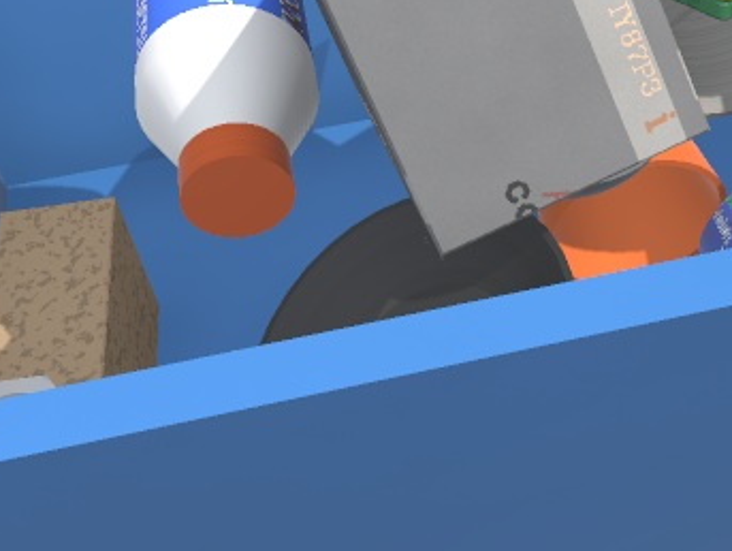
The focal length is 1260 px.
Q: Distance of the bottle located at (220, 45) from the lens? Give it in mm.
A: 345 millimetres
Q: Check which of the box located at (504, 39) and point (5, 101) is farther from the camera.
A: point (5, 101)
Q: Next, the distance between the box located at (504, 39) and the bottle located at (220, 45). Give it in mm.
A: 97 millimetres
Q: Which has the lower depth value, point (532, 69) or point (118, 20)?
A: point (532, 69)
